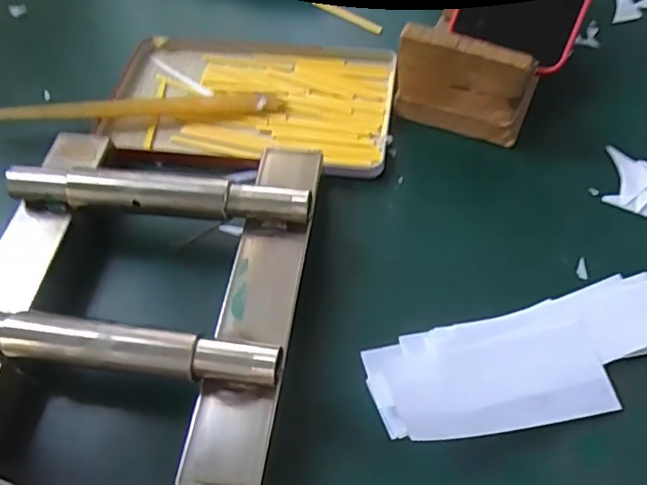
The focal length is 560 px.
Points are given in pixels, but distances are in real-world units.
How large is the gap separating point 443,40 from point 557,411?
0.215 metres

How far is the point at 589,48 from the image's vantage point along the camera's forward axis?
16.27 inches

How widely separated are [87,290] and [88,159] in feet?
0.275

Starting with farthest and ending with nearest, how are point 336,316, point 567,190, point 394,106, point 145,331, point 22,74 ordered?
point 22,74
point 394,106
point 567,190
point 336,316
point 145,331

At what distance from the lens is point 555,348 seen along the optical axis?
28.9 cm

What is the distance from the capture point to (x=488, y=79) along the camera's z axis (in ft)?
1.088

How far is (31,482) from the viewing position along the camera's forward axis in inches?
11.02

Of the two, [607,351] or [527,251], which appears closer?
[607,351]

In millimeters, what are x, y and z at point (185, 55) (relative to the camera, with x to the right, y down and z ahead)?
(-109, -148, 440)

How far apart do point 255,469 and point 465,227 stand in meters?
0.186

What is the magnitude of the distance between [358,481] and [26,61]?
0.470m

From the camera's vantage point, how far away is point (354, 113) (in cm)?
39.3

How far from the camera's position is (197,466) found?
0.811 ft

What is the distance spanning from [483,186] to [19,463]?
304 millimetres

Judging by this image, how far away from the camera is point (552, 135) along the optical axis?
1.216ft

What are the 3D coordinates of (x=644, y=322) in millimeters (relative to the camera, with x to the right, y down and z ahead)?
(166, 42, 289)

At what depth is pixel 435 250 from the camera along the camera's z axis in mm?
335

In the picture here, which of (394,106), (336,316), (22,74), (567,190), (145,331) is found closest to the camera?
(145,331)

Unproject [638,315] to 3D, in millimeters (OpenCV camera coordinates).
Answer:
(164, 38, 291)

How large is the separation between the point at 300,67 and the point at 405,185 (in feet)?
0.442

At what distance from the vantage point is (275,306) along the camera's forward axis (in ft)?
0.951

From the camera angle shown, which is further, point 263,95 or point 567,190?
point 263,95

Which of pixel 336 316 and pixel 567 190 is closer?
pixel 336 316
